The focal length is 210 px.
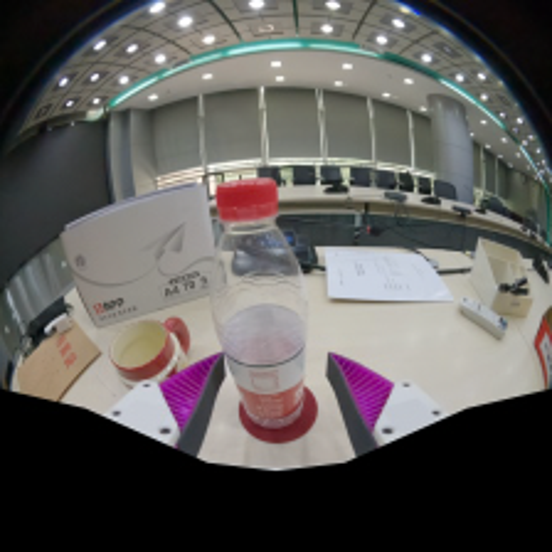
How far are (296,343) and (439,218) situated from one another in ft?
6.467

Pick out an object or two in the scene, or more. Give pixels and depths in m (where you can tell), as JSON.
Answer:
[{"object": "wide pale wooden table", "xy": [370, 333], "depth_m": 0.306}, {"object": "red screw cap", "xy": [247, 200]}, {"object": "small red-rimmed cup", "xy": [149, 353], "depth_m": 0.176}]

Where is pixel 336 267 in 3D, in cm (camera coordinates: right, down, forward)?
(13.3, -1.7, 47.4)

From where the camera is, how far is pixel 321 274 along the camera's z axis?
1.571 ft

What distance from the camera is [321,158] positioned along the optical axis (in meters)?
4.440

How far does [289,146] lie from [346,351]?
4995mm

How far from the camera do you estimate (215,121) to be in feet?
12.416

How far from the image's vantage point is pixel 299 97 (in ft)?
11.928

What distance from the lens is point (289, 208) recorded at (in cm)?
156.7

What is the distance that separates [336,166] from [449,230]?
9.273 feet

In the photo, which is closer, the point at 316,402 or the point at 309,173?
the point at 316,402

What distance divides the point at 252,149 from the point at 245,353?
503.9 centimetres

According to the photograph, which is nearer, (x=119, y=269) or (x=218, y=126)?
(x=119, y=269)

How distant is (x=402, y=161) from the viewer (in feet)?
14.617

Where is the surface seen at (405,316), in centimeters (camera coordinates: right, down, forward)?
(22.6, 7.4, 32.7)

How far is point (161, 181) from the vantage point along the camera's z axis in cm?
429.9

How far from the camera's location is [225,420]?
0.198m

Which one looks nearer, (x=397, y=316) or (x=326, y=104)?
(x=397, y=316)
